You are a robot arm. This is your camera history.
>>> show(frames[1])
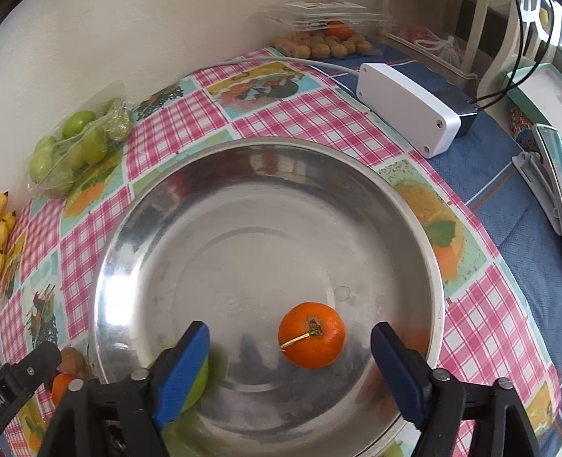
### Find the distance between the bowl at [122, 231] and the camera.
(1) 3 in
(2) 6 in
(2) 6 in

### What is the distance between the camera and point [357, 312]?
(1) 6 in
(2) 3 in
(1) 6 in

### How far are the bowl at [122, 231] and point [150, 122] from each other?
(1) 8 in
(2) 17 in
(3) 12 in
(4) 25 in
(1) 8 in

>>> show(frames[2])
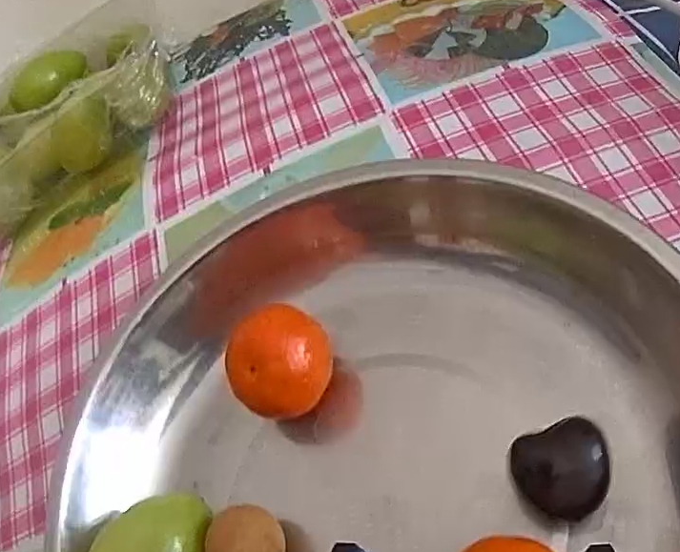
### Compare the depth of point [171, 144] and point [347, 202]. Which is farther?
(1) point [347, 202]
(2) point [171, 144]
(2) point [171, 144]

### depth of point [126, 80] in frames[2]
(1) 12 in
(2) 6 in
(1) 12 in

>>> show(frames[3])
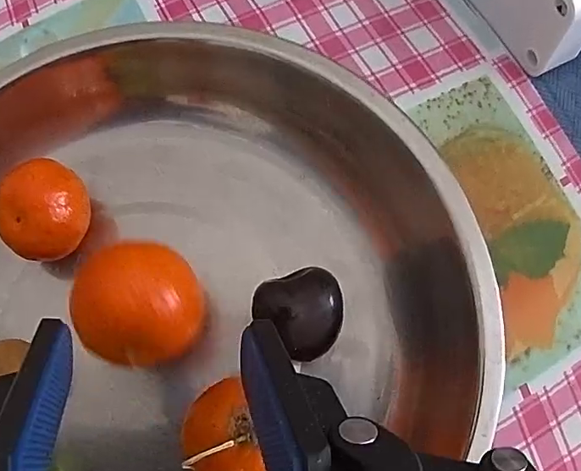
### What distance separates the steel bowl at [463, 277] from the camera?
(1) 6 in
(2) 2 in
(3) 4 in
(1) 6 in

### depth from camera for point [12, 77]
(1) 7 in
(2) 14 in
(1) 7 in

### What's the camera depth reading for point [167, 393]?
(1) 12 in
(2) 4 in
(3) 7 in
(3) 7 in

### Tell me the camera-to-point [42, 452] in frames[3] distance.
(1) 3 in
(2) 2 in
(1) 3 in

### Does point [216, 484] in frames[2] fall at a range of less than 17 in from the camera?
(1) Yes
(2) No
(1) Yes

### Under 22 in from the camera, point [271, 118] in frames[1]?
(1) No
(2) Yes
(2) Yes

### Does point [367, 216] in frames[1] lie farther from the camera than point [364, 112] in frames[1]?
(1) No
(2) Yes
(1) No

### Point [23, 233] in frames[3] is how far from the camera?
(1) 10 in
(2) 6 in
(2) 6 in

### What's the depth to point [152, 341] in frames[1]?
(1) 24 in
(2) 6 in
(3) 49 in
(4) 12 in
(2) 6 in

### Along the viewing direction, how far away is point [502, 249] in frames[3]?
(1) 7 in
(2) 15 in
(1) 7 in

